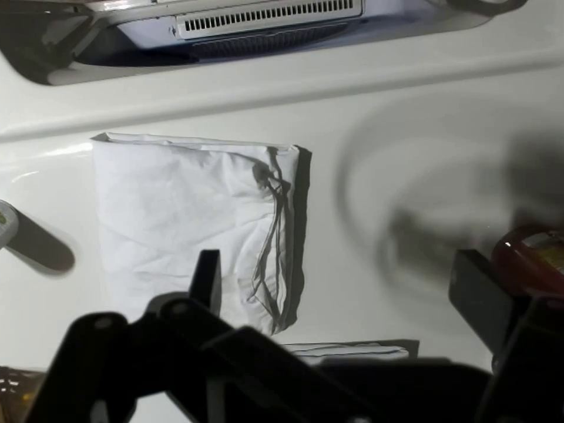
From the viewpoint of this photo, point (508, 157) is 38.0 cm away.
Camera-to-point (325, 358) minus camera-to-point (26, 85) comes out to 11.6 cm.
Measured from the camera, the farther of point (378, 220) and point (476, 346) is point (476, 346).
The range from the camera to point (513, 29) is 34.2 cm.
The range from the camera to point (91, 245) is 38.7 cm.
